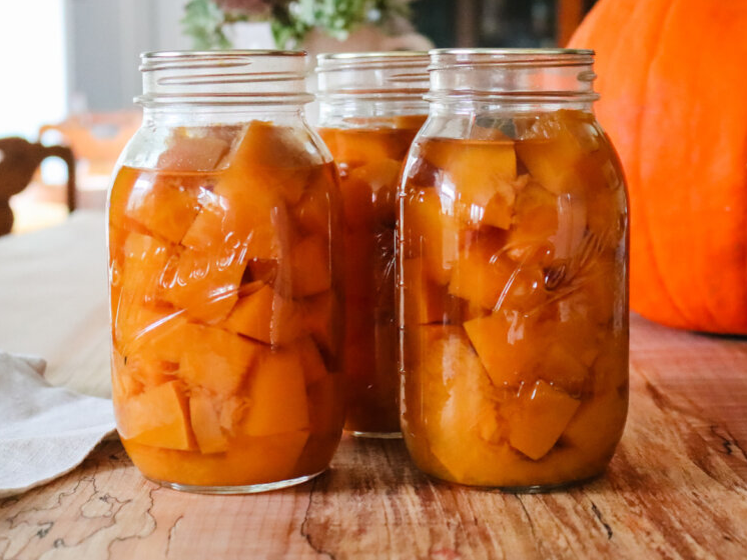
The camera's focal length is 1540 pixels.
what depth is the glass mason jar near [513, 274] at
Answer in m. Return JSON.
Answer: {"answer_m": 0.594}
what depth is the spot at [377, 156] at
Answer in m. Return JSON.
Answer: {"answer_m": 0.664}
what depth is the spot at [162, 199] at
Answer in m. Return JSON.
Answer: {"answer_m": 0.596}
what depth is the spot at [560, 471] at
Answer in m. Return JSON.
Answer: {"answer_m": 0.608}
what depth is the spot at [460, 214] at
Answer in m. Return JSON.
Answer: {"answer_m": 0.598}
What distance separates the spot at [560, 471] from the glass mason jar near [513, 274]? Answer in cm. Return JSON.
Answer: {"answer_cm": 8.1}
